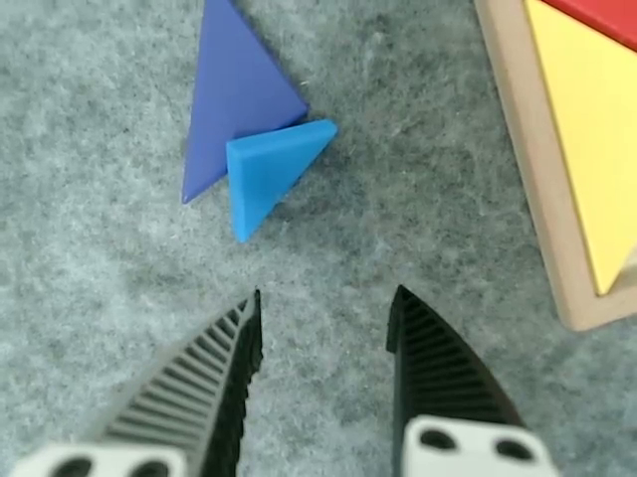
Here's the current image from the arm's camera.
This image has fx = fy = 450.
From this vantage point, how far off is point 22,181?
14.9 cm.
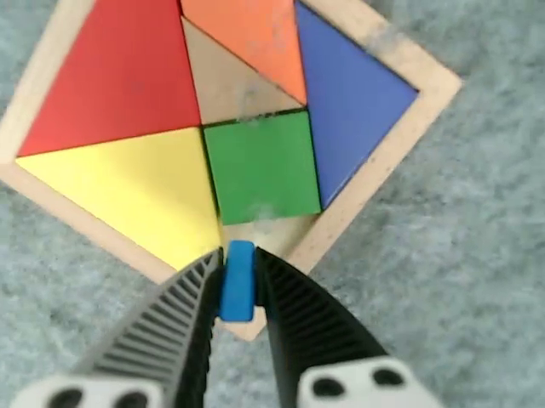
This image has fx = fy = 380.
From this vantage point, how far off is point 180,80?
12.6 cm.
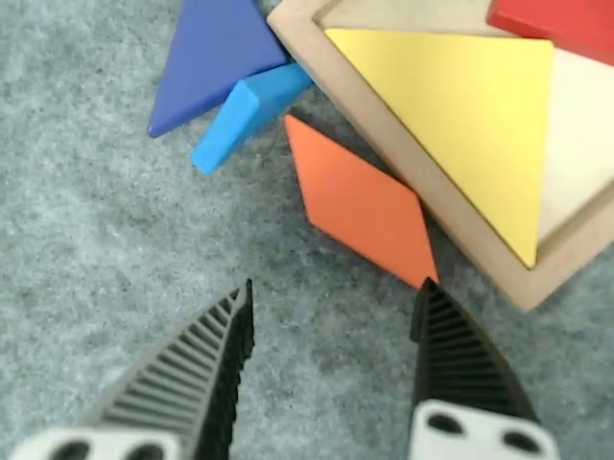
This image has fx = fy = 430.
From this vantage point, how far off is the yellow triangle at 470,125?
13.3 cm.
